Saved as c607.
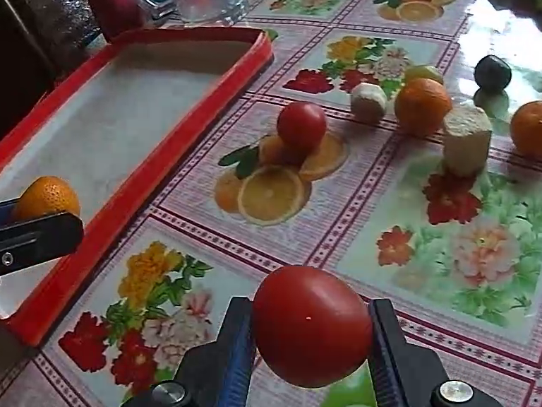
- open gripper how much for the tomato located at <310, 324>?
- 1.3 in.
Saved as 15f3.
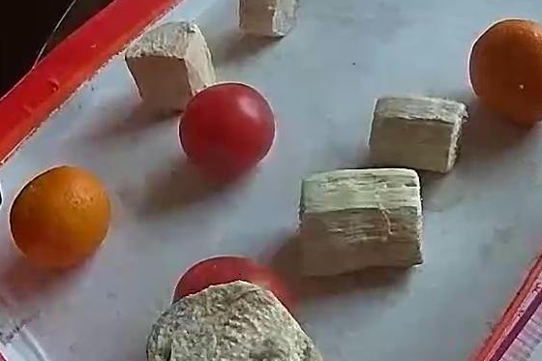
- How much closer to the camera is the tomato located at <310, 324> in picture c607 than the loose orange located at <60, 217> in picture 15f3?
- 3.2 in.
